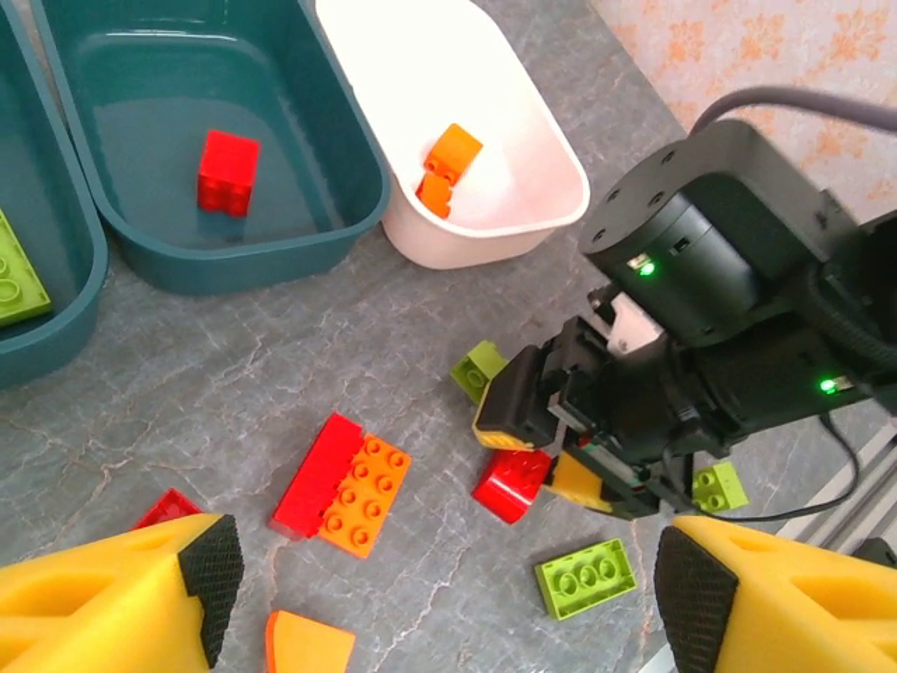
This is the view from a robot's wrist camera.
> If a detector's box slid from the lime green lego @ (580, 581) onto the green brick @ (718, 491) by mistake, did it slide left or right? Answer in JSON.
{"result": "right"}
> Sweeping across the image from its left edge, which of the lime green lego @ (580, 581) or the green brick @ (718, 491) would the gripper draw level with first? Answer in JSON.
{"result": "the lime green lego"}
